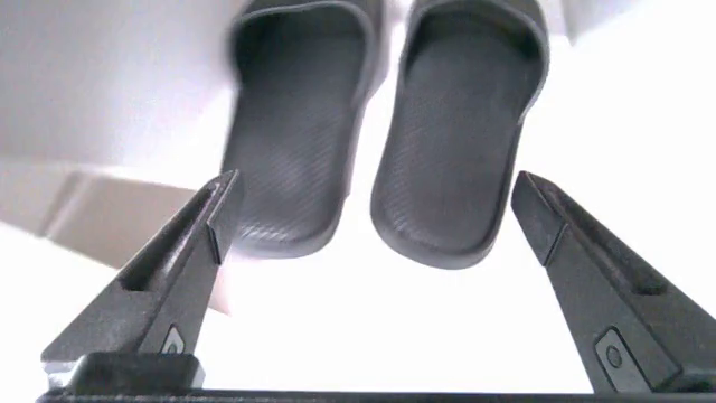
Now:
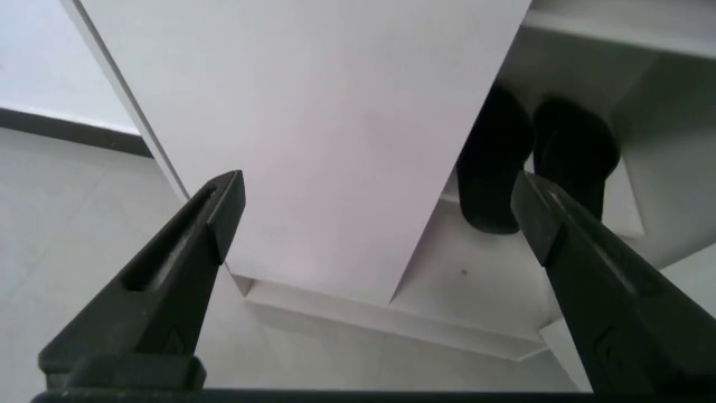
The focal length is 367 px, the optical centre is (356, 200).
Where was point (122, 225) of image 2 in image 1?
out of view
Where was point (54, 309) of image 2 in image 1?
out of view
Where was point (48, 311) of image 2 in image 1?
out of view
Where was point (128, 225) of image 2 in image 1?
out of view
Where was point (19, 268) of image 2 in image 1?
out of view
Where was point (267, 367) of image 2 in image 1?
out of view
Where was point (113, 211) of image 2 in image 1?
out of view
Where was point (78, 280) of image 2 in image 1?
out of view
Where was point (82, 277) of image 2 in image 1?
out of view
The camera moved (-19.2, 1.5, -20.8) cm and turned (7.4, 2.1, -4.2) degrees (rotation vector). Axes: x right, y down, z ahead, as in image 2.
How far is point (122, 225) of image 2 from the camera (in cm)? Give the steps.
Same point in image 1: out of view, so can't triangulate
Depth ≈ 71.8 cm
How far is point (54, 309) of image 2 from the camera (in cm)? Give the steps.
Same point in image 1: out of view, so can't triangulate
Depth ≈ 63.0 cm
